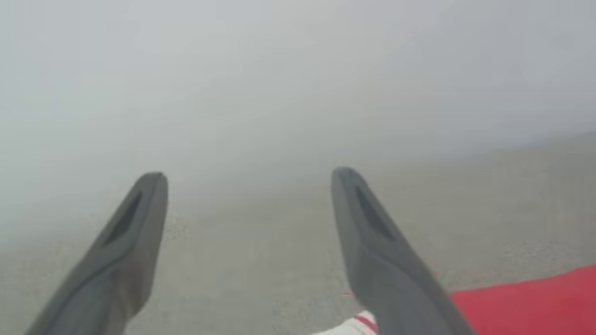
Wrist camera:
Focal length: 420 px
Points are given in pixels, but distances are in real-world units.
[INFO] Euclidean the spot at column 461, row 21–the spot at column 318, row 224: 38.2 cm.
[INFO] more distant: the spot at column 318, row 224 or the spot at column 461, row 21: The spot at column 461, row 21.
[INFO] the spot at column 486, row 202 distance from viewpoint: 41.0 cm.
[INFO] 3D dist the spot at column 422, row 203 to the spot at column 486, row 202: 5.9 cm.
